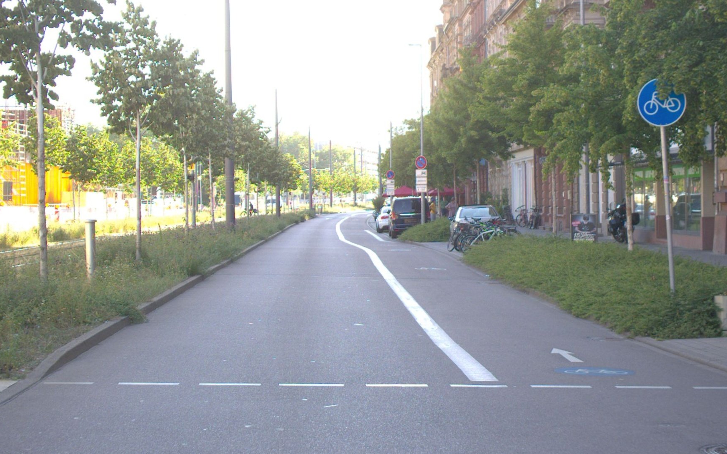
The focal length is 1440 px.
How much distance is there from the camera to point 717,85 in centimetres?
1760

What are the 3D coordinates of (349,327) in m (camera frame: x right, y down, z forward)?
(-0.18, 1.29, 18.64)

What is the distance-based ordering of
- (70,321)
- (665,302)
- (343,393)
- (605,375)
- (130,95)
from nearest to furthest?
(343,393) < (605,375) < (70,321) < (665,302) < (130,95)

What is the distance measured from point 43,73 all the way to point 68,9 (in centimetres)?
98

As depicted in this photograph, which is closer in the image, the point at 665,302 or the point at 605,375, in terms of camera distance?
the point at 605,375

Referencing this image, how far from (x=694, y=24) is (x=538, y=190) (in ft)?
196

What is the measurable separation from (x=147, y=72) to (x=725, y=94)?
44.8ft

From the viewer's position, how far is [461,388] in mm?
12418

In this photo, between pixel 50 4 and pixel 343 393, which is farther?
pixel 50 4

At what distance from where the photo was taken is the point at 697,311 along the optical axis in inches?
687

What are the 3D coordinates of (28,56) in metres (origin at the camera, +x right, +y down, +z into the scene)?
(-4.49, -2.27, 19.18)

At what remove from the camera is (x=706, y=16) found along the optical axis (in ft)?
60.2

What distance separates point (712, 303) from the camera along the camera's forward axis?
17.4 meters

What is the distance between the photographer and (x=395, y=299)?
80.3 feet

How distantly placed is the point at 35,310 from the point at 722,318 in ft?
26.3

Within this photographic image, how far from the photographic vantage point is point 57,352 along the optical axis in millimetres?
14090

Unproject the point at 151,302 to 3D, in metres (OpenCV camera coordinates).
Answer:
(-3.04, 1.07, 20.60)

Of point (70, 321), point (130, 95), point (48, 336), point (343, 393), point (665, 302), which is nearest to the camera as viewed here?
point (343, 393)

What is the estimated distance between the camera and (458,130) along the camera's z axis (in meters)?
59.4

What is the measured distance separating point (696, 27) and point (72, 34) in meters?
8.16

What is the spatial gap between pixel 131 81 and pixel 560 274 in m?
9.38

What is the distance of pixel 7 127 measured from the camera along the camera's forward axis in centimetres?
5844

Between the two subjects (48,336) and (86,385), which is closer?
(86,385)
